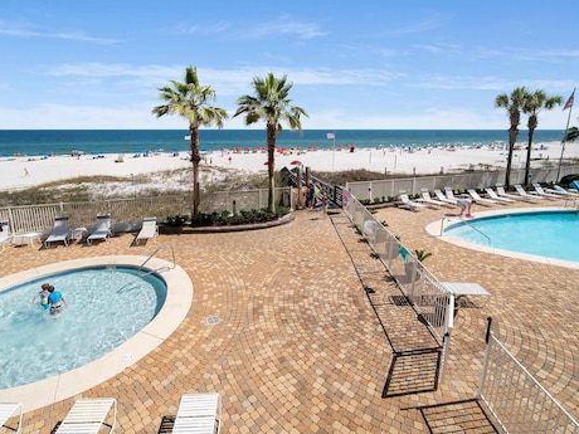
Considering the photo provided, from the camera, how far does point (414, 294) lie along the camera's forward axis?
330 inches

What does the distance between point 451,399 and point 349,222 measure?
10.7m

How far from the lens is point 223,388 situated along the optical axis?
5676 mm

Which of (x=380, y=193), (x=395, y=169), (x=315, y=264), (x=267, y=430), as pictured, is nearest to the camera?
(x=267, y=430)

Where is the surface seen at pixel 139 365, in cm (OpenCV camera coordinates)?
(-277, 271, 617)

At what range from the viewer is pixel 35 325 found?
8135 millimetres

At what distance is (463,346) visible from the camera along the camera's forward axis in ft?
22.7

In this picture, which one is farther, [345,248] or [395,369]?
[345,248]

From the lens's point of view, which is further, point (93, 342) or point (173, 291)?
point (173, 291)

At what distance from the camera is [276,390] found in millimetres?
5649

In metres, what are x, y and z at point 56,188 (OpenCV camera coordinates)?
(-19.82, -2.49, 27.42)

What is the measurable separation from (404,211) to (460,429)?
1439 cm

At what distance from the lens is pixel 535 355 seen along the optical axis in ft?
21.9

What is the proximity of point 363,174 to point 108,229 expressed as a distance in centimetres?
2404

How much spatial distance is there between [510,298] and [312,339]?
5539 mm

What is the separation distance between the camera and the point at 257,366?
20.3ft

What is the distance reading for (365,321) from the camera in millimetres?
7682

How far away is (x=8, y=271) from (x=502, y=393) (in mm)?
13004

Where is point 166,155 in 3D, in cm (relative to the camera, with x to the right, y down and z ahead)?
(-2305, -1164, 6095)

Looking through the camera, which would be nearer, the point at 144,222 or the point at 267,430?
the point at 267,430

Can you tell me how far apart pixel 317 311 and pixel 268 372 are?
2.32m

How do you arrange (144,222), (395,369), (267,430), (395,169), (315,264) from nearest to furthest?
(267,430) < (395,369) < (315,264) < (144,222) < (395,169)

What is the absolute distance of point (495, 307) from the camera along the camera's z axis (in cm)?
843
